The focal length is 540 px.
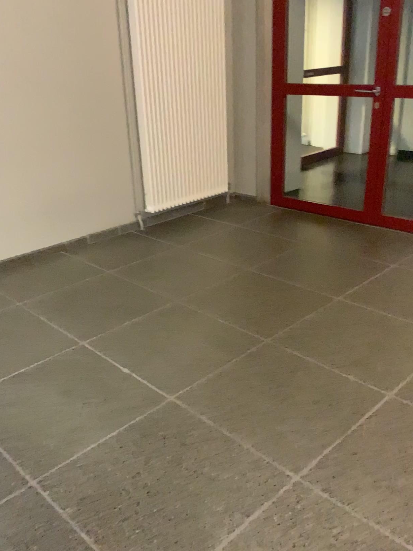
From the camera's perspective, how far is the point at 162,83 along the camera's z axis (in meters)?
4.41

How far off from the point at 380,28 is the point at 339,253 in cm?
168

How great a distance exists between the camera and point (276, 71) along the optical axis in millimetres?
4684

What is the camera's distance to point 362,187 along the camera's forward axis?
15.8ft

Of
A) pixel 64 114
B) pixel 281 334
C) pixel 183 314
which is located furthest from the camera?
pixel 64 114

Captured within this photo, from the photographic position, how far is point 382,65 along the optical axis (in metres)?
4.00

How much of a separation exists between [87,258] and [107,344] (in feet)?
4.38

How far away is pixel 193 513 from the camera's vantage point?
1.81 metres

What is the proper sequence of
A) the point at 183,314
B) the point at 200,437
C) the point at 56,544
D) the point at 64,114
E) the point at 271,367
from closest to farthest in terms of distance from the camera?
the point at 56,544, the point at 200,437, the point at 271,367, the point at 183,314, the point at 64,114

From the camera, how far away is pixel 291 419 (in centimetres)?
223

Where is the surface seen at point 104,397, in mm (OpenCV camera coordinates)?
(-461, 551, 2424)

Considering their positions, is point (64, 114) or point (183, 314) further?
point (64, 114)

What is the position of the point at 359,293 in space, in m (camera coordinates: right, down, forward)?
(0.94, 0.11, 3.30)

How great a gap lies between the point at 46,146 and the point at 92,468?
2.65 metres

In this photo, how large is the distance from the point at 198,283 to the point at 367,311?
1090 millimetres

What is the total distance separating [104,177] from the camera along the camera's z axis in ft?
14.3

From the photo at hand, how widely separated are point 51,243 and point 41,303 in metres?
0.96

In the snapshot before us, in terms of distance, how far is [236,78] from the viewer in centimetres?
484

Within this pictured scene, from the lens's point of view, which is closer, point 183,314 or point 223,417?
point 223,417

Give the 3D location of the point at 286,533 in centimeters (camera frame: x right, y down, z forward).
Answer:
(26, 82, 172)

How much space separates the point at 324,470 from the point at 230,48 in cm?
389

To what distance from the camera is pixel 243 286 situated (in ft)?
11.4

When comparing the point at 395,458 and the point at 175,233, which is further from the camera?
the point at 175,233
